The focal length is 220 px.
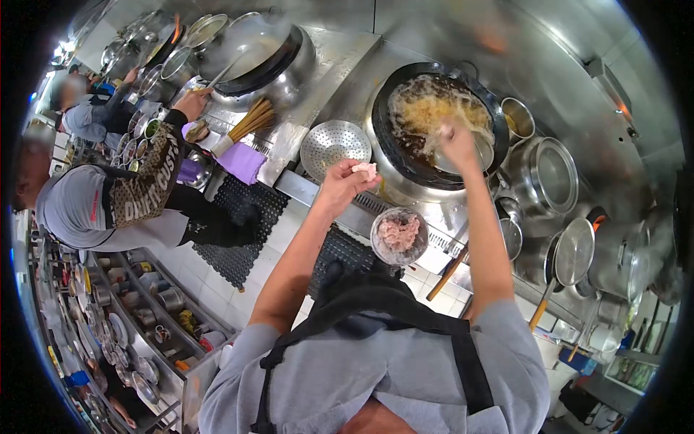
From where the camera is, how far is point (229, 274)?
4.533 feet

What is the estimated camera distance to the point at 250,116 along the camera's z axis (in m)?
0.711

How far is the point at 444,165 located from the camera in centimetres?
58.6

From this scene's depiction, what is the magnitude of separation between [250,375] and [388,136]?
66.7 centimetres

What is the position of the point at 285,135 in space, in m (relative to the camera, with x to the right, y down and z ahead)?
(-0.240, -0.286, 0.729)

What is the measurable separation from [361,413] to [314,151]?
75.0 centimetres

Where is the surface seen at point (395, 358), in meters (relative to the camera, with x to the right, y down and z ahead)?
(0.051, 0.171, 0.224)

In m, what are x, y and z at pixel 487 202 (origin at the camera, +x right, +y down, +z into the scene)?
(0.271, -0.029, 0.386)

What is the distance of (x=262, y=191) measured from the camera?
142.4 cm

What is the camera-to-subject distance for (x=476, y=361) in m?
0.201

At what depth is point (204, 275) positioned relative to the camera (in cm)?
136.7

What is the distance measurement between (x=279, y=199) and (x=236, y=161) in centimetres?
75.9

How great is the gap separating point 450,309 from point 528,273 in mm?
805

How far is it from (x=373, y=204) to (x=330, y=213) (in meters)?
0.347

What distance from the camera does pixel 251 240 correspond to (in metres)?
1.387

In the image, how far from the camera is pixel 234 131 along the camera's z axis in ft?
2.290

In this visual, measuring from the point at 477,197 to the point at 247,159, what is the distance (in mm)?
714

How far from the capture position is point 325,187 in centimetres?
45.2
